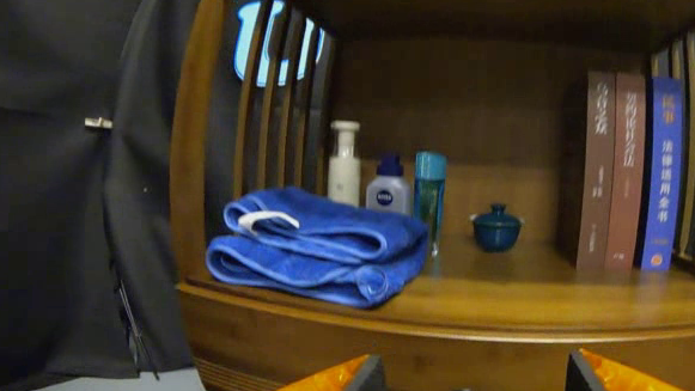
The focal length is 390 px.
If I'm looking through this camera, how far away is the drawer at (481, 376) (millimeters)?
Answer:
242
If I'm looking through this camera, how far away is the surface at (308, 71) (millimeters)?
Answer:
551
If I'm looking through this camera, how far away is the bench at (587, 297) (millimeters)?
Answer:
289
If I'm looking through this camera, how far away is the surface at (177, 103) (millimeters)?
Answer:
326
If I'm looking through this camera, how far away is the folded towel at (315, 244) (millimeters)?
Answer:
329
If I'm looking through this camera, how far away is the surface at (347, 20) (millimeters)?
Answer:
535
